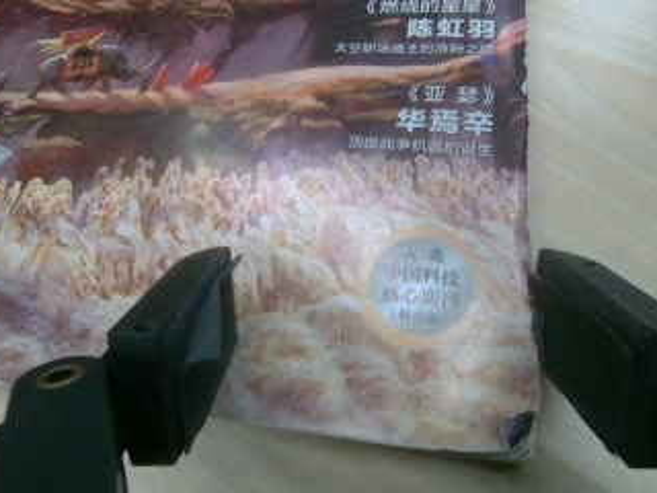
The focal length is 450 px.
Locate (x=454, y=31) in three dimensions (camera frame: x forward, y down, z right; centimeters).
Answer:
(11.7, -5.7, 3.4)

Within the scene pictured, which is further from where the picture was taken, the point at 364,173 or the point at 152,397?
the point at 364,173

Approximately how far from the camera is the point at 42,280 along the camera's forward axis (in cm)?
10.0

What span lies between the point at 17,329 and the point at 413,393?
0.277ft

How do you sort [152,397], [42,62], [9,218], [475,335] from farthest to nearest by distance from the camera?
[42,62]
[9,218]
[475,335]
[152,397]

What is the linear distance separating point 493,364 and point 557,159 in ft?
0.215

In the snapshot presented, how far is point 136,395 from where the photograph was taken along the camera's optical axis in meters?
0.064

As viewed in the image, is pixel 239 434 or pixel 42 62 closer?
pixel 239 434

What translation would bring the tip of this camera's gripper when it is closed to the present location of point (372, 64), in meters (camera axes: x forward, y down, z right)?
(0.004, -0.054, 0.000)

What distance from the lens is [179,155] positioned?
0.365ft

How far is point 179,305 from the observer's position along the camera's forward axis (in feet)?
0.231

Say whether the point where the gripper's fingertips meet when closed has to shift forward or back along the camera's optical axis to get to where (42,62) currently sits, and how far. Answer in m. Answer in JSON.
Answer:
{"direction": "forward", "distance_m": 0.027}

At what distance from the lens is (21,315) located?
98 mm

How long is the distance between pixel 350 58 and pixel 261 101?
2.6 centimetres

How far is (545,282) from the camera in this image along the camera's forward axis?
8.2cm

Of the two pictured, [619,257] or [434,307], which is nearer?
[434,307]

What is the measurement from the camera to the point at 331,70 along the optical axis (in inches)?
4.64

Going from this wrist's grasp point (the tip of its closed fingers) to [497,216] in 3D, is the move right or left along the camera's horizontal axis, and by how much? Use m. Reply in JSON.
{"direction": "right", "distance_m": 0.023}

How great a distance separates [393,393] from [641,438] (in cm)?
3.9

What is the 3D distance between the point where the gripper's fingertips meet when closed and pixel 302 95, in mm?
49

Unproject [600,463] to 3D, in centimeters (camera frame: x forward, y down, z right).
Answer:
(9.3, 4.6, 5.8)

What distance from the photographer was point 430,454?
0.083 metres

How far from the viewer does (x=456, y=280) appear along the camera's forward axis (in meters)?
0.089

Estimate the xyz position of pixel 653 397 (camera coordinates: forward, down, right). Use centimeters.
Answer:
(6.1, 2.1, 4.6)

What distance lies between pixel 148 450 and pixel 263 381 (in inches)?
1.03

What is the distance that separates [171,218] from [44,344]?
0.037 meters

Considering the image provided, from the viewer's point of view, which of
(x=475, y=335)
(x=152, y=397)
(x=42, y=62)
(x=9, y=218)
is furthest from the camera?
(x=42, y=62)
